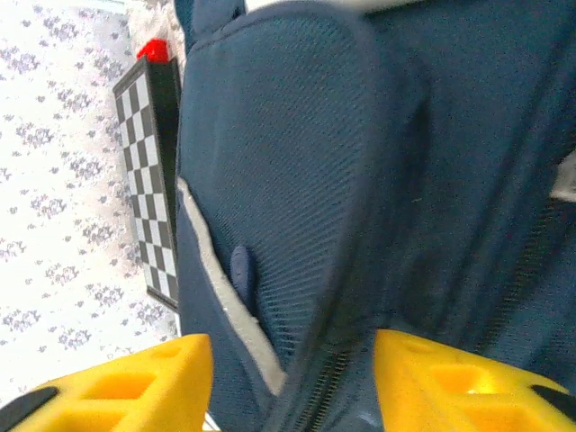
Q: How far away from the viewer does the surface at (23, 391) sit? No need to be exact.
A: Around 550 mm.
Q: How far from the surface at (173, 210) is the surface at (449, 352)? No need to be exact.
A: About 444 mm.
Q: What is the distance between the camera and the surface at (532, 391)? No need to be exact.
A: It's about 61 mm away.
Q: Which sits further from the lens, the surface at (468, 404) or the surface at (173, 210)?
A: The surface at (173, 210) is the farther one.
